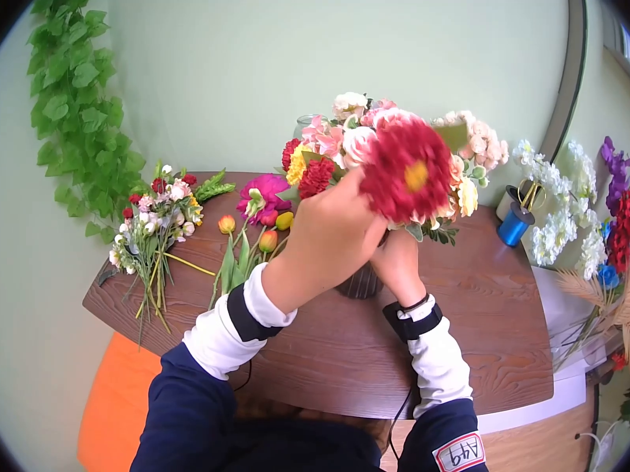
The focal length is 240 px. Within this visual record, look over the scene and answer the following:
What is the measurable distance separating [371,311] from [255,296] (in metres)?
0.28

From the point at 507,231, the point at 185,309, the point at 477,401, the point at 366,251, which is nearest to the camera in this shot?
the point at 366,251

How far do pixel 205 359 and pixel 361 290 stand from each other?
28.2 cm

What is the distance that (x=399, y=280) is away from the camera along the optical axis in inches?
11.99

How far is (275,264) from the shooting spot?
0.712 ft

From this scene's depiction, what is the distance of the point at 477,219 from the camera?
629 millimetres

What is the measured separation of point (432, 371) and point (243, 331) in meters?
0.25

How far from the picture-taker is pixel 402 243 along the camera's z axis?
0.31 metres

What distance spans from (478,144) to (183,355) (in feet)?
1.92

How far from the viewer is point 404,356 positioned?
0.36 metres

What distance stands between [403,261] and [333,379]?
0.22 metres

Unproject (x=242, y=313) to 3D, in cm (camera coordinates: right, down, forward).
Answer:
(-6.9, 7.3, 21.5)

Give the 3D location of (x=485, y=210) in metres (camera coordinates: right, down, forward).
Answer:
(0.552, -0.086, 0.647)

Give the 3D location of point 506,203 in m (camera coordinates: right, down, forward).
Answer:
(0.573, -0.101, 0.556)

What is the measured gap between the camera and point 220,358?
21.9 cm

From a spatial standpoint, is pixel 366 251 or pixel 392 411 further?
pixel 392 411

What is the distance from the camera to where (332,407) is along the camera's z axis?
0.32 meters

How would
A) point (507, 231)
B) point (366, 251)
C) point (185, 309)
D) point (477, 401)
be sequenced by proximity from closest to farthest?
point (366, 251)
point (477, 401)
point (185, 309)
point (507, 231)

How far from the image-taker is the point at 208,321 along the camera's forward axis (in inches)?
8.74

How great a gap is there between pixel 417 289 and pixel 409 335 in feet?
0.22

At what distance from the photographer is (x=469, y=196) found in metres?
0.21

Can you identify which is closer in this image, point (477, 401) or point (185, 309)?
point (477, 401)
